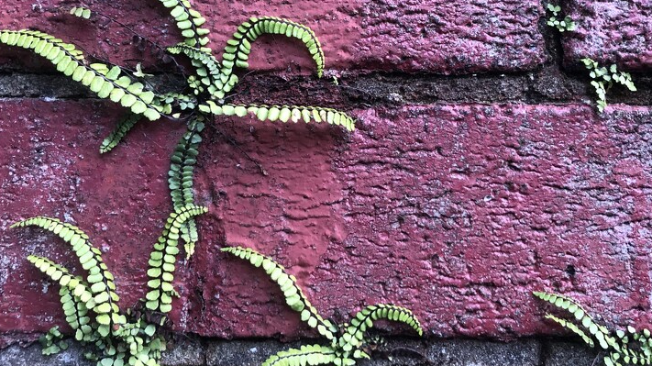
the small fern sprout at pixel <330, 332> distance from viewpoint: 21.8 cm.
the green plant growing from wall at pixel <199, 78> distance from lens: 22.0 cm.
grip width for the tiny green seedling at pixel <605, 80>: 1.5 cm.
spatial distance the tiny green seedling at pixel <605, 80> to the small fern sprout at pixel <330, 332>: 11.7 cm.
